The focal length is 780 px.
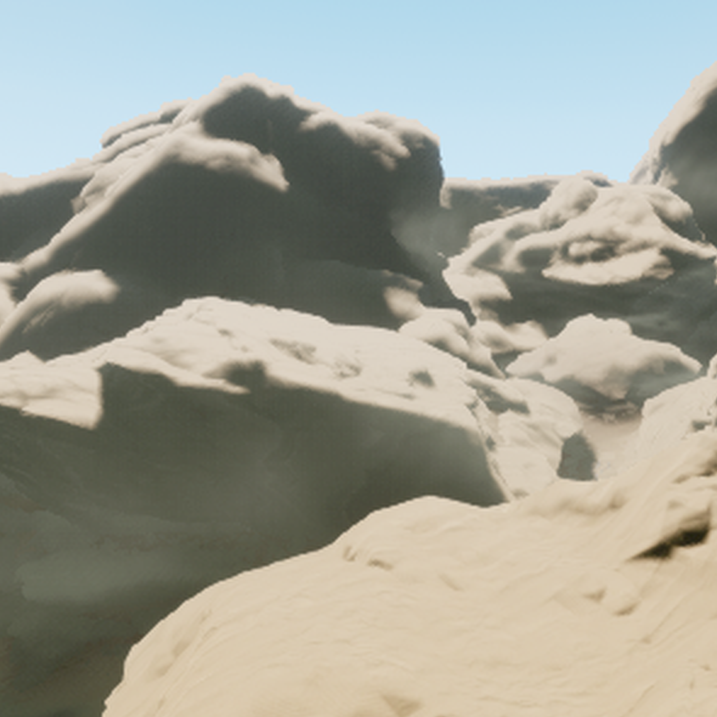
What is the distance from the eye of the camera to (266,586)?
2003 cm

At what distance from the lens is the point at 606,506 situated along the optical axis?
2115 centimetres

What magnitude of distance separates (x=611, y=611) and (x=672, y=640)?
160 cm

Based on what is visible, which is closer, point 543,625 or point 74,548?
point 543,625

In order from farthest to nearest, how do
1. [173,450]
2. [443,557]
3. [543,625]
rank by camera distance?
[173,450]
[443,557]
[543,625]

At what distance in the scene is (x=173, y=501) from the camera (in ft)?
158

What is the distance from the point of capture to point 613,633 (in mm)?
16768

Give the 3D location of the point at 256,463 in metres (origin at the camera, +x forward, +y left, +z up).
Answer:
(46.82, 6.05, -6.22)

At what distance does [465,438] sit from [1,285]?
173 feet

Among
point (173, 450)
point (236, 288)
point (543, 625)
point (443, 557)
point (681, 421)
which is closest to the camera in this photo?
point (543, 625)

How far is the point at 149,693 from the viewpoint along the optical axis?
19995 mm

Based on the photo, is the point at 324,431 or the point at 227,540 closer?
the point at 324,431

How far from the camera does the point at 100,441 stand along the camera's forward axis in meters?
43.7

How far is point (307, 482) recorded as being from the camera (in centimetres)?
4704

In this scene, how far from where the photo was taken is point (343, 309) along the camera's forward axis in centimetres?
7890

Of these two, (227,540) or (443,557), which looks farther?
(227,540)

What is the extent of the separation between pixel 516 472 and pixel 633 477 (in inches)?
1199

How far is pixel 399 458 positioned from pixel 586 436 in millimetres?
31061

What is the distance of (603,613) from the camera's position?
17.4 metres

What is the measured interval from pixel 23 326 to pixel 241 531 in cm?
3089

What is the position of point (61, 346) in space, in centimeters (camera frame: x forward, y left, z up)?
(6740, 2547, 108)

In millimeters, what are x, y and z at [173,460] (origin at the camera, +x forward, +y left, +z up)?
(46198, 10821, -5980)

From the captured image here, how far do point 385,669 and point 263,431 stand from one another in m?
32.8
